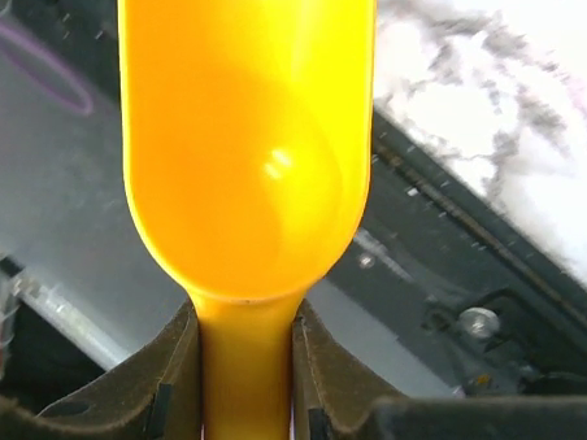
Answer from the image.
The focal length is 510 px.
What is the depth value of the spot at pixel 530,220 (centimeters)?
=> That's 33.6 cm.
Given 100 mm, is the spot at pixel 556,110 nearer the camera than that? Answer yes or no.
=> No
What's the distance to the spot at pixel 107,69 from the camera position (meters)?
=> About 0.428 m from the camera.
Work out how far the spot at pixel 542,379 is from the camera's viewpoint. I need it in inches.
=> Roughly 14.8 in.
